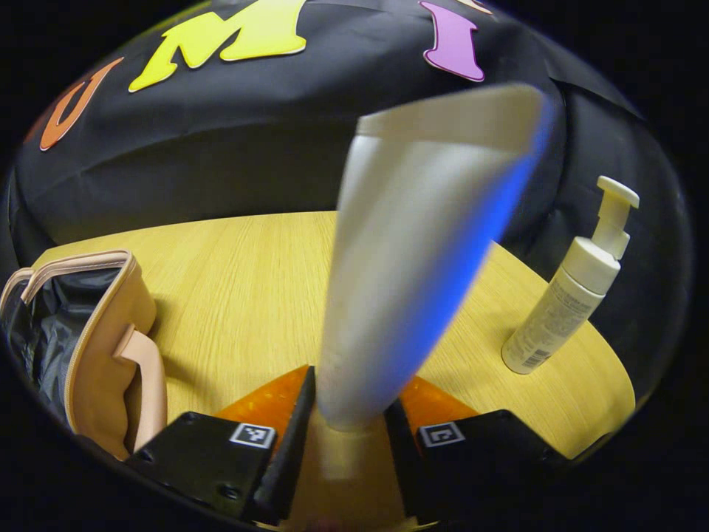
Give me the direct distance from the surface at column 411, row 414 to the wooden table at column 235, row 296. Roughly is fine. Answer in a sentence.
They're about 203 mm apart.
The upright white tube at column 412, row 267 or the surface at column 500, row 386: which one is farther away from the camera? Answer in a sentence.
It would be the surface at column 500, row 386.
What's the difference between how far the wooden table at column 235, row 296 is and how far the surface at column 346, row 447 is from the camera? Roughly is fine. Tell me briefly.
Just about 116 mm.
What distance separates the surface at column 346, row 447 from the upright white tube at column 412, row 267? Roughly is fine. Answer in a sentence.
They're about 134 mm apart.
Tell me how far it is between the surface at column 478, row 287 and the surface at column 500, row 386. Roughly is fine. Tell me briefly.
Looks like 146 mm.
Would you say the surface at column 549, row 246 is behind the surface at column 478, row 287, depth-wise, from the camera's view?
Yes
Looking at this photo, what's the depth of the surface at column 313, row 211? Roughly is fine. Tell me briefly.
Approximately 424 mm.
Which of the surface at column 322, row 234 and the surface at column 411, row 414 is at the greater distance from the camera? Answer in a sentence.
The surface at column 322, row 234 is the farther one.
